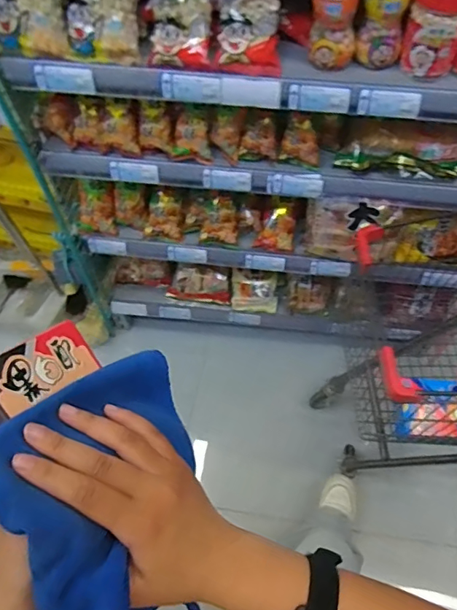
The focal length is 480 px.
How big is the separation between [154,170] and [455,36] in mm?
572

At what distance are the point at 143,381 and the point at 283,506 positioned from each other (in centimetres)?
118.4

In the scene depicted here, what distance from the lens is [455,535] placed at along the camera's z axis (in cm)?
135.2

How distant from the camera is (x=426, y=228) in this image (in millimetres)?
1079

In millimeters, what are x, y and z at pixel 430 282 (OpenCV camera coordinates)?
(552, -62, 1295)

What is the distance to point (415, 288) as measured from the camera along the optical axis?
1.311 m

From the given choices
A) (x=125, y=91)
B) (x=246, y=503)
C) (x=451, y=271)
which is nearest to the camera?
(x=125, y=91)

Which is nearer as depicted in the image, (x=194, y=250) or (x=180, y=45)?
(x=180, y=45)

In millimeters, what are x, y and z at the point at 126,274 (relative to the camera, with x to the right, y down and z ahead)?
(-314, -90, 1542)

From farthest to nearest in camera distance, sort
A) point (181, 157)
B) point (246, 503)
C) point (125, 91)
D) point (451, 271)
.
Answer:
point (246, 503) → point (451, 271) → point (181, 157) → point (125, 91)

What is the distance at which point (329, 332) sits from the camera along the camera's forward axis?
142.3cm

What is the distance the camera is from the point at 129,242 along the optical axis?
4.090 feet

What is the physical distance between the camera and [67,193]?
4.040ft

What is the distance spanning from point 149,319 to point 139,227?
40.9 centimetres

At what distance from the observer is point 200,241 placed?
119.4 centimetres

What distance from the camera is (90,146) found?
1.014 metres

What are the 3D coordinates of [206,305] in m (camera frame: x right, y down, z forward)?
(-0.065, 0.004, 1.500)

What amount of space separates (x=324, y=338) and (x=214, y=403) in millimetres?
400

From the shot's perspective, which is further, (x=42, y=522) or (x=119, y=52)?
(x=119, y=52)

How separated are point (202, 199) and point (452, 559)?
46.41 inches

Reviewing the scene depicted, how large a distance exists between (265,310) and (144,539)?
118.2 cm

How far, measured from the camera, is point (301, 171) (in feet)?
3.146
